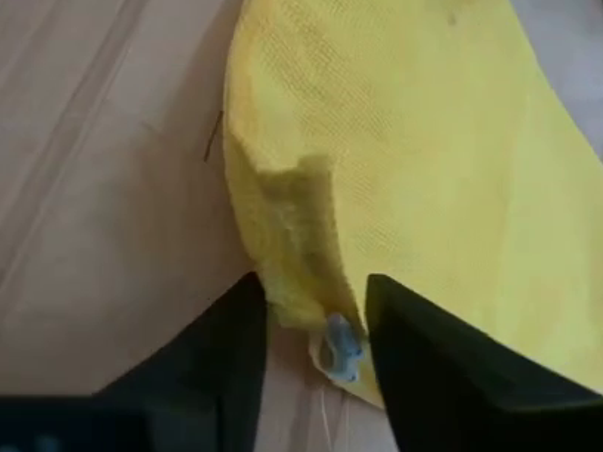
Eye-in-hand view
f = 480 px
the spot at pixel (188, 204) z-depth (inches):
4.0
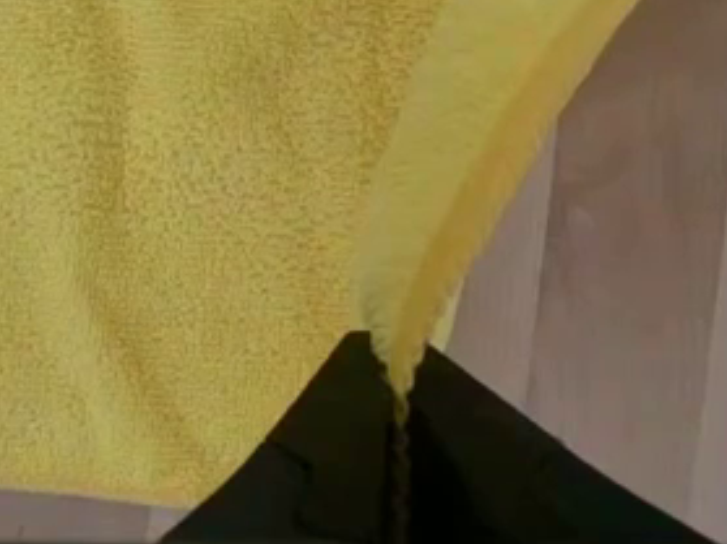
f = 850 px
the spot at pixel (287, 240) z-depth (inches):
8.6
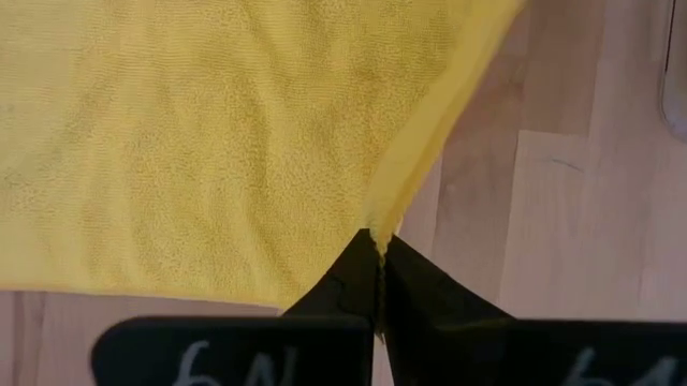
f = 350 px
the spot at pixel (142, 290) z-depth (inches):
8.5
